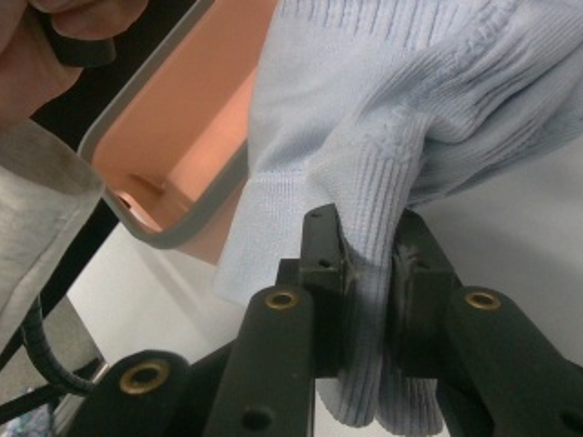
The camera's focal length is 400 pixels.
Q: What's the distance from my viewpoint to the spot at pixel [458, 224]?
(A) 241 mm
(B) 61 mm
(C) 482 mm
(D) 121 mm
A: A
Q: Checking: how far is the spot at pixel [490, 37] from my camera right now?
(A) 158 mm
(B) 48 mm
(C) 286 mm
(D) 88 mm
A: D
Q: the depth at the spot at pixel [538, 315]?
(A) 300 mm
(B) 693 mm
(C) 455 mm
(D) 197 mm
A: D
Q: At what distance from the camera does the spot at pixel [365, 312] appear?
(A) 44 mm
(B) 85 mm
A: B
